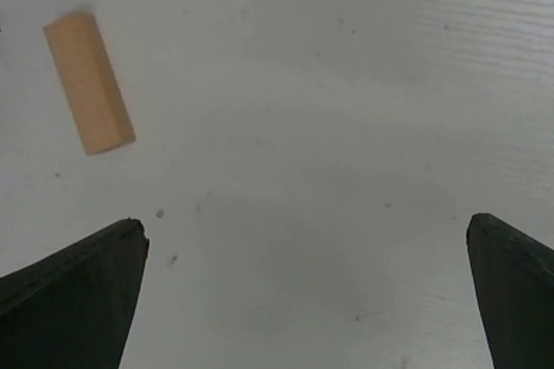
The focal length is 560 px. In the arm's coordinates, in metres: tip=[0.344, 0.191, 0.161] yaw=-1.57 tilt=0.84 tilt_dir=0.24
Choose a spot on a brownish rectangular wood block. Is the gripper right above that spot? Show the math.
Brownish rectangular wood block: at (74, 37)
Going straight down, the gripper lands at: (386, 175)
Offset right in the picture ≈ -0.166 m
Offset up in the picture ≈ 0.074 m
Picture right, in the arm's axes = (cos(yaw), sin(yaw)) = (cos(-1.57), sin(-1.57)) = (0.001, -1.000)
Picture up, in the arm's axes = (-sin(yaw), cos(yaw)) = (1.000, 0.001)
Move = offset right × picture right + offset up × picture up = -0.166 × (0.001, -1.000) + 0.074 × (1.000, 0.001) = (0.074, 0.166) m
New position = tip + move = (0.344, 0.191) + (0.074, 0.166) = (0.418, 0.357) m
Distance to move = √(0.074² + 0.166²) = 0.182 m
Lined up (within 0.02 m)? 0.182 ≥ 0.02, so no
